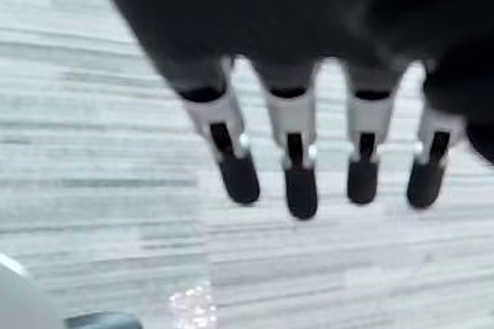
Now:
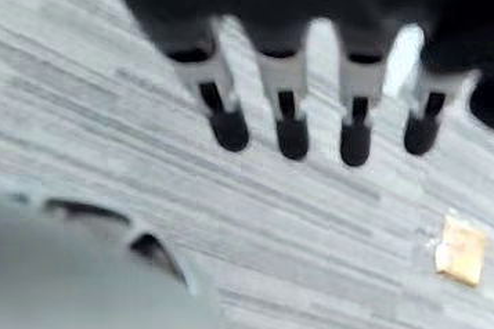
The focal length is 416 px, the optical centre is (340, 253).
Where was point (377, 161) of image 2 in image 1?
hidden
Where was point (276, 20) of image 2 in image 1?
on the gripper
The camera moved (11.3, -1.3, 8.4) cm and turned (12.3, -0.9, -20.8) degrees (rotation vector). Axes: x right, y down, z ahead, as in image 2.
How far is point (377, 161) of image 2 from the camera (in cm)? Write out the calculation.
Same point in image 1: hidden, so can't triangulate
Depth ~ 73.7 cm
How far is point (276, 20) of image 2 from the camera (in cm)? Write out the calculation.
Same point in image 1: it moves with the camera, so can't triangulate
Depth ~ 7.3 cm
